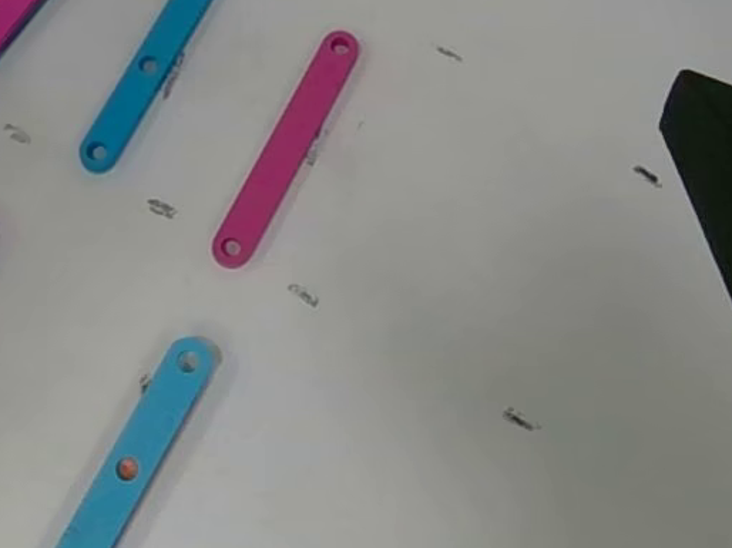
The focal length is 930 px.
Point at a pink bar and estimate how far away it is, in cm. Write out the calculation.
Location: (333, 61)
Endpoints: (223, 265), (349, 34)
Size in the image = √((349 - 223)² + (265 - 34)²) = 263 px
Physical size ≈ 12.9 cm
Depth = focal length · physical size / size in the image = 930 · 12.9 / 263 = 45.6 cm
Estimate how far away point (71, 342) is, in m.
0.413
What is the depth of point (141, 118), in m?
0.447
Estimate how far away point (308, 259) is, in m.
0.419
